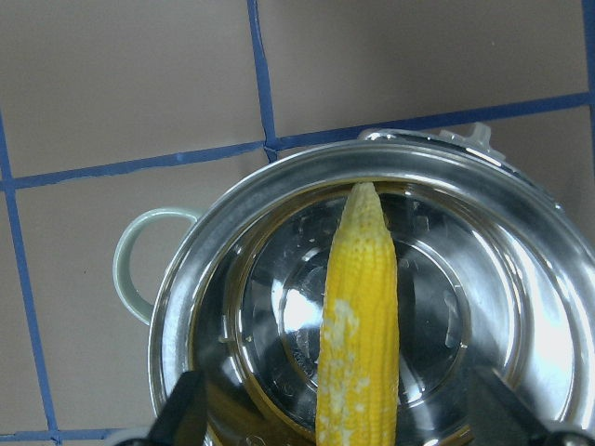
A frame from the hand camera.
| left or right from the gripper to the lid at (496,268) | right |
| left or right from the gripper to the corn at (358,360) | right |
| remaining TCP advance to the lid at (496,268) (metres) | 0.108 |
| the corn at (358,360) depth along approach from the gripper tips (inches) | 3.1 |
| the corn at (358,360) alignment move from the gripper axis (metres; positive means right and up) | [0.020, -0.027] |
